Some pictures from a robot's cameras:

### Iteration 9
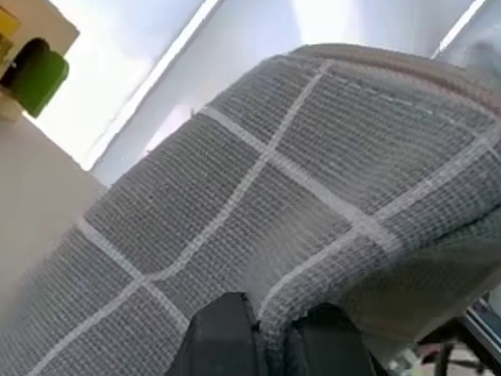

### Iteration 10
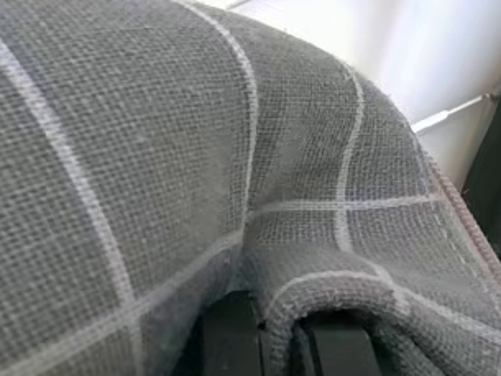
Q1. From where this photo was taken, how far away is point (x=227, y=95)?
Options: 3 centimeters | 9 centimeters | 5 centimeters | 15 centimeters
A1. 9 centimeters

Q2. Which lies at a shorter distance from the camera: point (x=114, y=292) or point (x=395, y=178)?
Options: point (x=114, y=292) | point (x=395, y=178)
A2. point (x=114, y=292)

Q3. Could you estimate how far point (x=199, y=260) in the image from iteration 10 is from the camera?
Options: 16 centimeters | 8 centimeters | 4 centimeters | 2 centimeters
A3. 8 centimeters

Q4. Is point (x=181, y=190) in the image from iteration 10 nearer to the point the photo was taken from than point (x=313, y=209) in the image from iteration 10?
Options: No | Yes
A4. Yes

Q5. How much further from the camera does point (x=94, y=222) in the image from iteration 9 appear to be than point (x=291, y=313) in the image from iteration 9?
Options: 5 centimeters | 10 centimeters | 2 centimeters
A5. 5 centimeters

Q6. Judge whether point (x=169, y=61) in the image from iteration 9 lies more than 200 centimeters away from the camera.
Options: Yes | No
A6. No

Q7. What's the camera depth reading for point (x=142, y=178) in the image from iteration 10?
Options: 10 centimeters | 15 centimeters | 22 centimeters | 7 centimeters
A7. 7 centimeters

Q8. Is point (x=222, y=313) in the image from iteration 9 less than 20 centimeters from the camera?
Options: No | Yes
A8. Yes

